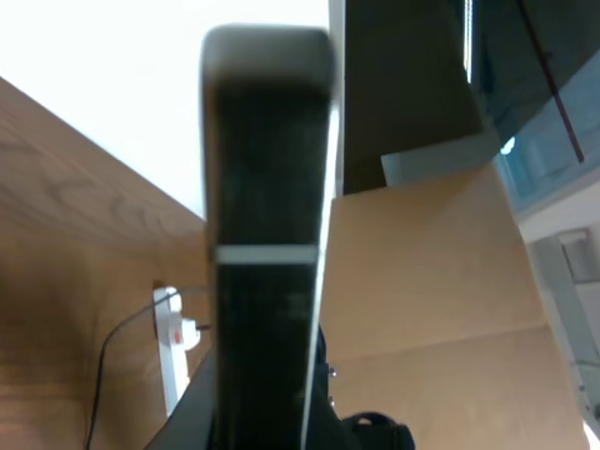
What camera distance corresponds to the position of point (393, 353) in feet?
3.313

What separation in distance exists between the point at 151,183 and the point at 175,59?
14.72 inches

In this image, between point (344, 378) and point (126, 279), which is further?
point (344, 378)

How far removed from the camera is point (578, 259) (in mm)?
3282

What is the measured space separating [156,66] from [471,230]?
0.873m

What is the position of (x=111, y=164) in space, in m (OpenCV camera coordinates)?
(-0.303, -0.098, 0.629)

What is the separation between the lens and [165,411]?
637 mm

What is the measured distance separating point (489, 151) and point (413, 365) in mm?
590

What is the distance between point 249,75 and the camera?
41 millimetres

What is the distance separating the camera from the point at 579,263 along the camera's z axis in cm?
326.9

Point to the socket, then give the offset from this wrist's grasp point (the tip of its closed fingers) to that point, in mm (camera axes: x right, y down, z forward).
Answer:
(169, 363), offset (-208, 196, 562)

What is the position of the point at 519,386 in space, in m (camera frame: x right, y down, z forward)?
(0.502, 0.373, 0.972)

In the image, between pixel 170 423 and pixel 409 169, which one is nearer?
pixel 170 423

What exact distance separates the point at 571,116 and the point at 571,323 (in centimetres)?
159.0

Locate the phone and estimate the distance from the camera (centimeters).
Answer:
(265,214), 4.7 centimeters

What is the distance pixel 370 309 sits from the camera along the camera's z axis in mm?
1040

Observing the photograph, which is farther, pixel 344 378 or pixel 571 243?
pixel 571 243

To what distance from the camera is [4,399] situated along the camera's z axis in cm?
33.2

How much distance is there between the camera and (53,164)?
47.3cm
